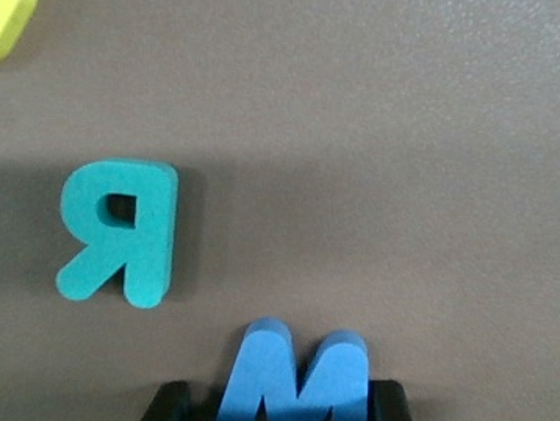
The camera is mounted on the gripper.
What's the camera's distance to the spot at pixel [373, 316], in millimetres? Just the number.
150
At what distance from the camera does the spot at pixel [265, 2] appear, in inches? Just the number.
5.4
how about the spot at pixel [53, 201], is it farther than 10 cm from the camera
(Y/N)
Y
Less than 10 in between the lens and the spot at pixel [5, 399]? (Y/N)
Y
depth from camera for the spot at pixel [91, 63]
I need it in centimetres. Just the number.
14.4
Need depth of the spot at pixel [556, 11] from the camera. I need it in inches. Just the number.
5.3
